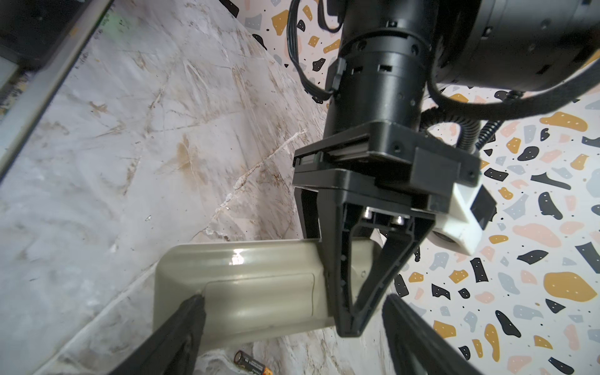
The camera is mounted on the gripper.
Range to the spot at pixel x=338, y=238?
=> Approximately 10.3cm.
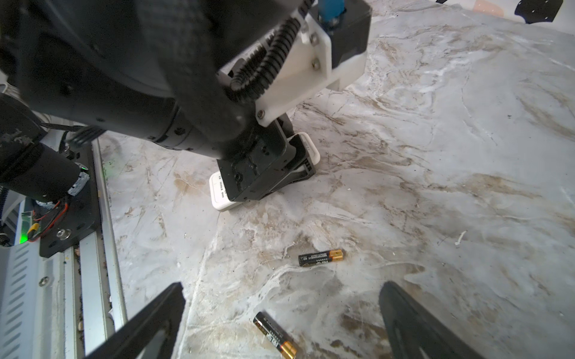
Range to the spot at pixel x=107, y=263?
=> Approximately 24.2cm.
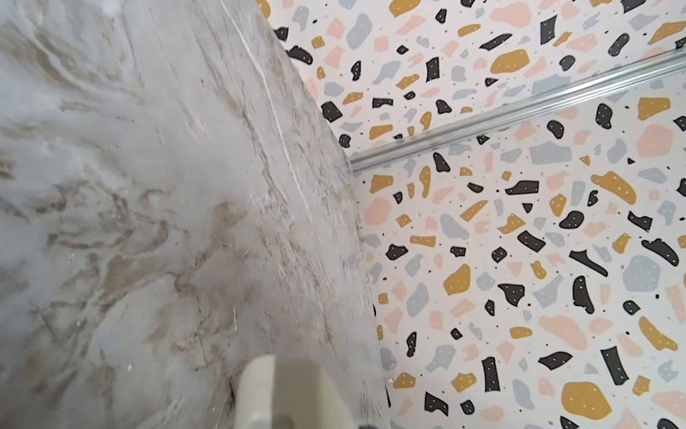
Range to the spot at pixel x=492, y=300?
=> Approximately 80.2cm.
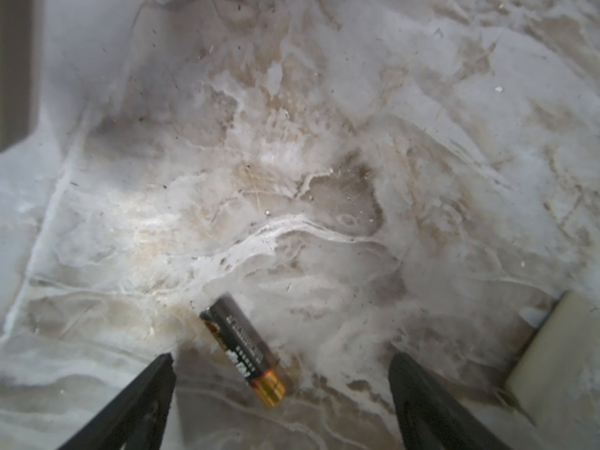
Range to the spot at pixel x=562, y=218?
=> Approximately 12.8cm.
